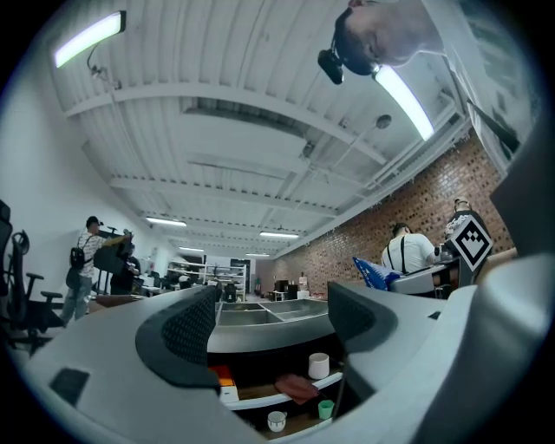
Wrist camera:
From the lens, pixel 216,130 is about 1.17 meters away.
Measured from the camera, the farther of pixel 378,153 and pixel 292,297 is pixel 292,297.
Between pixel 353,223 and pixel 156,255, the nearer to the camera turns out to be pixel 353,223.
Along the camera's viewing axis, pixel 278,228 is 4.43 meters out.
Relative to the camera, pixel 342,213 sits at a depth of 3.25 meters.
